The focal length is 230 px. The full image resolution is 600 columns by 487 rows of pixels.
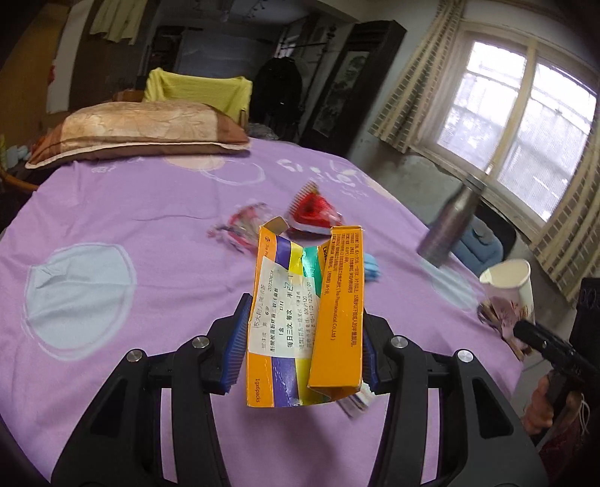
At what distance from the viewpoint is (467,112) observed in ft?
3.474

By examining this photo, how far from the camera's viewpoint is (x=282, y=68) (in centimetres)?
193.5

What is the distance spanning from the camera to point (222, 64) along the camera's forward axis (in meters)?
3.448

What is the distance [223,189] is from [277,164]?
9.43 inches

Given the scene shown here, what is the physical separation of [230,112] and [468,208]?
46.92 inches

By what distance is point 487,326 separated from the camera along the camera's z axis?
1.042ft

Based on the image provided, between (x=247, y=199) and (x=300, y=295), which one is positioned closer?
(x=300, y=295)

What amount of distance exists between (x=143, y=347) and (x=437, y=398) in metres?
0.313

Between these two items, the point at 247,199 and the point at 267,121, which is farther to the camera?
the point at 267,121

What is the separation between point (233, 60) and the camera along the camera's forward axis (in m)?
3.460

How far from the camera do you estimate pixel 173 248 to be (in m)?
0.254

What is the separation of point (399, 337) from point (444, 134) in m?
1.687

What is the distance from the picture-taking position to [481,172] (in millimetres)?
958

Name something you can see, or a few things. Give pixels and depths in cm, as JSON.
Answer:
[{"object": "blue scrap", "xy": [369, 266], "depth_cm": 32.0}, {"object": "purple bedsheet", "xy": [131, 224], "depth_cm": 25.4}, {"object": "torn orange medicine box", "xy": [300, 318], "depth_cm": 11.2}, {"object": "red wrapper", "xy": [313, 211], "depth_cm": 35.4}, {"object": "crumpled colourful wrapper", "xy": [244, 228], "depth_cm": 29.0}, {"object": "brown pillow", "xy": [138, 135], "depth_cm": 38.1}]

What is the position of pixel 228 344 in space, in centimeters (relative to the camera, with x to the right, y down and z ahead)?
(-2.7, 3.9, 7.7)

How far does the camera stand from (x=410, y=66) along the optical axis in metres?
1.074

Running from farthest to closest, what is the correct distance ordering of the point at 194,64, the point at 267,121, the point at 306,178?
1. the point at 194,64
2. the point at 267,121
3. the point at 306,178

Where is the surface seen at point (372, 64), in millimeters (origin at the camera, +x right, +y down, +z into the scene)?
(566, -1373, 1368)
